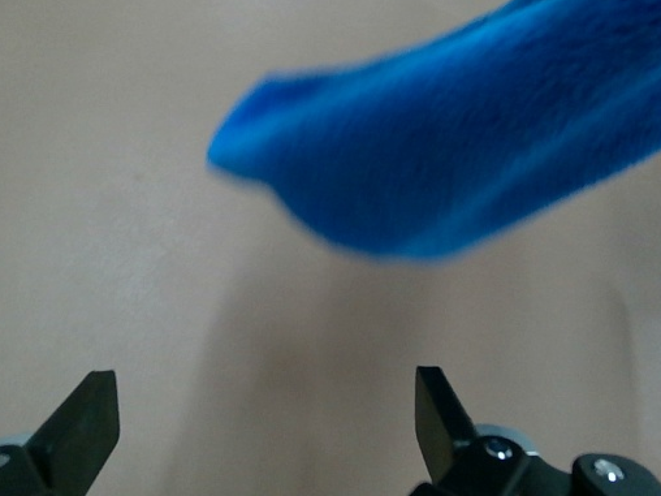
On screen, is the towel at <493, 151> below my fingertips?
no

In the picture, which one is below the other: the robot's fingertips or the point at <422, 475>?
the point at <422, 475>

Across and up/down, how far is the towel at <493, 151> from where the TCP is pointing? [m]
right: 0.084 m, then up: 0.074 m

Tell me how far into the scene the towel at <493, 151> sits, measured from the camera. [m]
0.191 m

